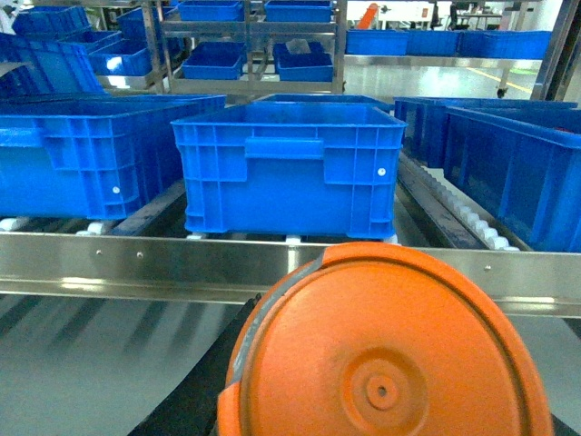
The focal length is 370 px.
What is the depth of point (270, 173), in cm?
50.3
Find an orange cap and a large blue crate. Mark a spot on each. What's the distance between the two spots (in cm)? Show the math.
Orange cap: pixel (374, 341), depth ≈ 7.6 cm
Large blue crate: pixel (300, 168), depth ≈ 49.8 cm
Difference in the image plane ≈ 10.4 cm
Depth difference = 49.8 − 7.6 = 42.2 cm
Straight-line distance = √(difference in the image plane² + depth difference²) = √(10.4² + 42.2²) = 43.5 cm
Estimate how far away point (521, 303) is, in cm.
50.7
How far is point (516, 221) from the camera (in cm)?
57.9
